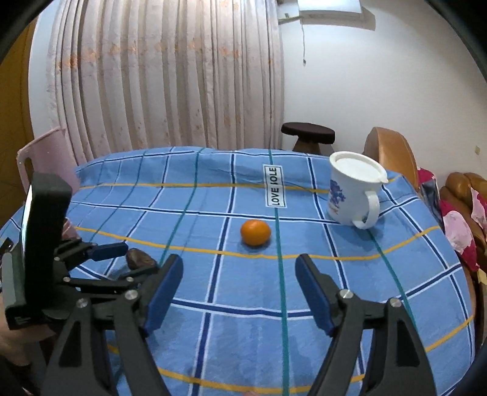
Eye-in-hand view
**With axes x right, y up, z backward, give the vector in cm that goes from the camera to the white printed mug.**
(16.2, 2.4, -22.6)

